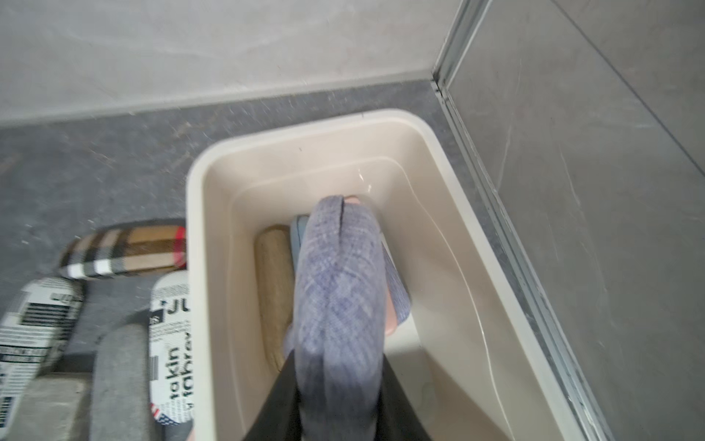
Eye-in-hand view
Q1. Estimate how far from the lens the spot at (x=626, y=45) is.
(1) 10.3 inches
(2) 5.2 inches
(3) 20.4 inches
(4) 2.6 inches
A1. 1

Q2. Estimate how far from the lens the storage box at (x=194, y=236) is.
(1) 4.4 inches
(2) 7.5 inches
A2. 2

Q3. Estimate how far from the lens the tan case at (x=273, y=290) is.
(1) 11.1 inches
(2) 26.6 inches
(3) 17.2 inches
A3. 1

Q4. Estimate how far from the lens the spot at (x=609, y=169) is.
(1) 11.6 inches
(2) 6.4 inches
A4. 1

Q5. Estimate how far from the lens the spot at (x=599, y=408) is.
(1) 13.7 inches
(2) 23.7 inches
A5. 1

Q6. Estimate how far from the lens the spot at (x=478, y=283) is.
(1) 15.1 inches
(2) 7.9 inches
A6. 2

